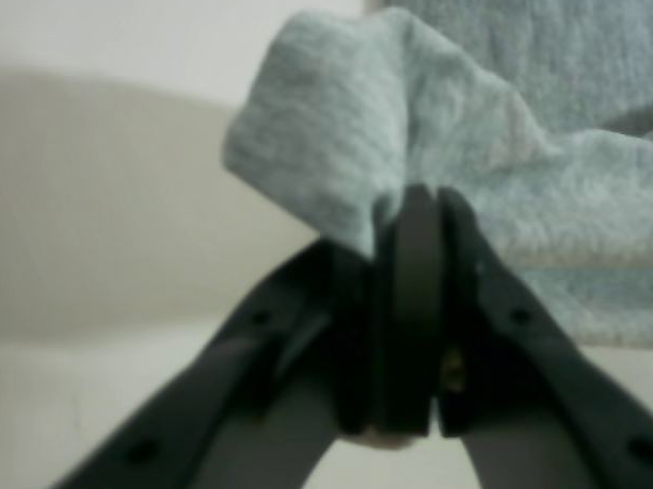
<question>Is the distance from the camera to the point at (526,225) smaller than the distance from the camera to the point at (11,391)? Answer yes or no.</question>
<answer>yes</answer>
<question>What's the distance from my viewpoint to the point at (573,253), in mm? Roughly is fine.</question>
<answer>162 mm</answer>
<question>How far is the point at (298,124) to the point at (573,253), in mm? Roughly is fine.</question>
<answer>97 mm</answer>
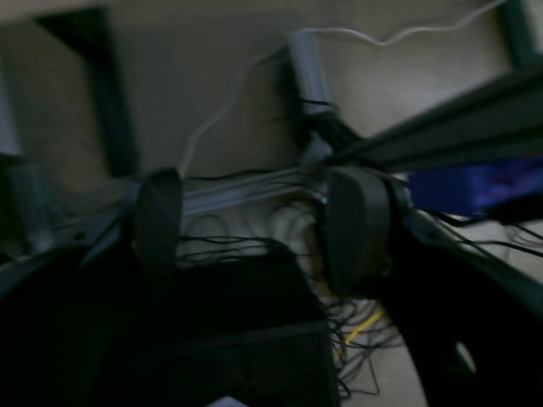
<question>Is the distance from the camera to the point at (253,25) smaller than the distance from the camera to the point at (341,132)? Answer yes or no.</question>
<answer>no</answer>
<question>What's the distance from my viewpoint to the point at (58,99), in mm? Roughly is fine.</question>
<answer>890 mm</answer>
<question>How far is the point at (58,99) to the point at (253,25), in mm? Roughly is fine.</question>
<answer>613 mm</answer>
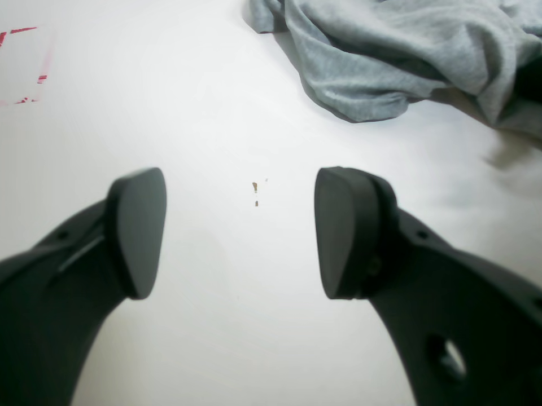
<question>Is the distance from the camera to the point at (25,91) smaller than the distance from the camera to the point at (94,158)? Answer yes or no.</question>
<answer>no</answer>
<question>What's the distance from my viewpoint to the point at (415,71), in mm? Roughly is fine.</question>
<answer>275 mm</answer>
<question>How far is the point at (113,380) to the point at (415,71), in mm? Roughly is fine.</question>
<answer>332 mm</answer>
